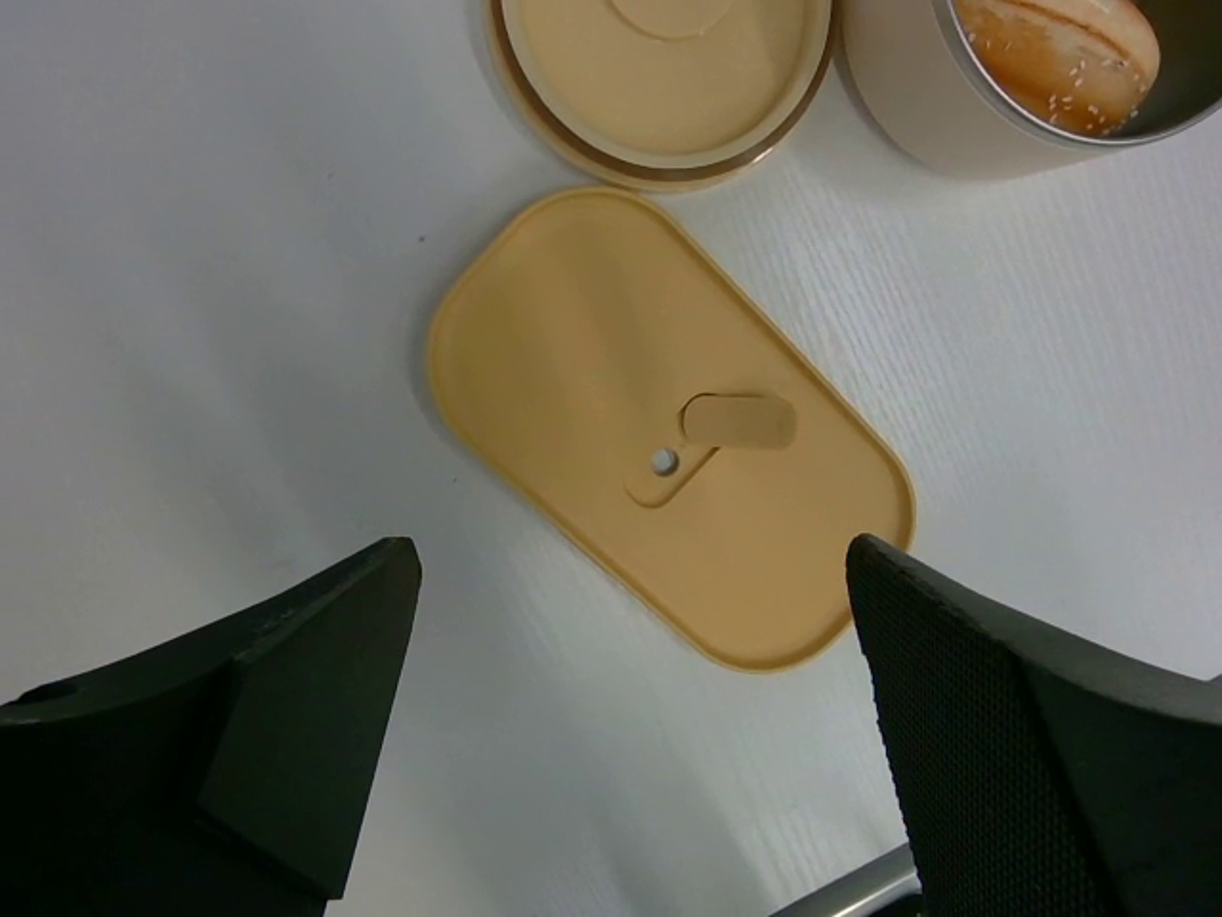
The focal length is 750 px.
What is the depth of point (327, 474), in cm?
25.2
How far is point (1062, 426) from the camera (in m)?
0.289
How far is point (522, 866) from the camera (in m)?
0.287
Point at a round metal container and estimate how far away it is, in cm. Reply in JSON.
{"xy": [919, 75], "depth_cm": 21.9}
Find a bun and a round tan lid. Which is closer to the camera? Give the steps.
Bun: pixel (1075, 62), depth ≈ 20.8 cm
Round tan lid: pixel (655, 94), depth ≈ 23.9 cm
Compare the depths: 20.8 < 23.9
Closer: bun
